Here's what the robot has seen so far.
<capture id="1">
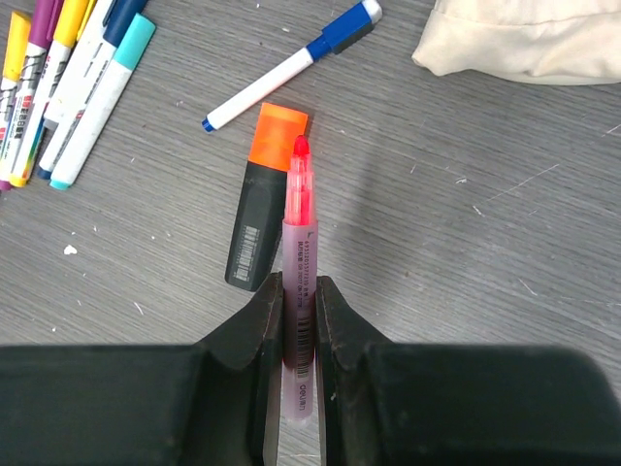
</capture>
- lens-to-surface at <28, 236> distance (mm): 271
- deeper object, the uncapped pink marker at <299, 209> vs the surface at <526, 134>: surface at <526, 134>
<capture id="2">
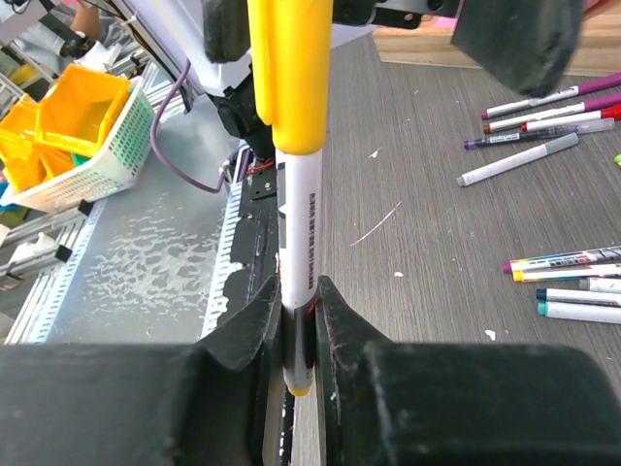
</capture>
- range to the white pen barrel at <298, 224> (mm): 92
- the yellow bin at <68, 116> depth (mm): 756
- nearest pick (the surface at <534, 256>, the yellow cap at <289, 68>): yellow cap at <289, 68>
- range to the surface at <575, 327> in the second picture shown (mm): 306
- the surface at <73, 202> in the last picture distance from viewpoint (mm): 812
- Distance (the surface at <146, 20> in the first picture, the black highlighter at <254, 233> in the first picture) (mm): 139
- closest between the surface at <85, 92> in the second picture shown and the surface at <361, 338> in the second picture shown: surface at <361, 338> in the second picture shown
